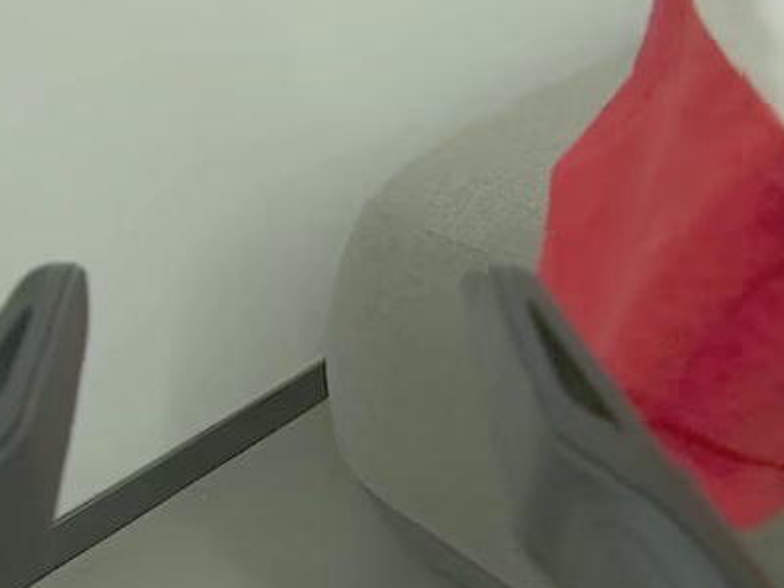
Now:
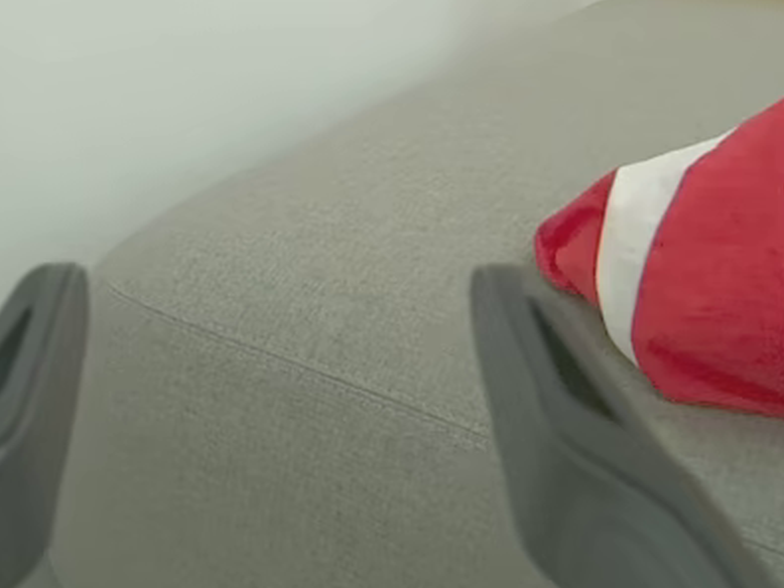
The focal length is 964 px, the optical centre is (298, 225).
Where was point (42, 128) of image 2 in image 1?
[331, 72]
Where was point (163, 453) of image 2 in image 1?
[436, 350]
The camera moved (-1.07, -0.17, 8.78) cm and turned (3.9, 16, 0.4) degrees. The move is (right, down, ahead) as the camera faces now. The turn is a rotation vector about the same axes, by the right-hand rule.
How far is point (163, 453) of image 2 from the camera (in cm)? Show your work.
Same point in image 1: (436, 350)
Lens distortion: small
Corrected for the turn = (436, 350) rotated by (-3.9, -16, -0.4) degrees = (166, 418)
Parallax in y = 418 - 453 = -35 px
Pixels from centre = 418 - 225 = 193 px
Depth = (focal length × move down - pixels from centre × move ahead) / parallax = (964 × (-0.17) - 193 × 8.78) / (-35) = (-163.88 - 1694.54) / (-35) = -1858.42 / (-35) = 53.1 cm
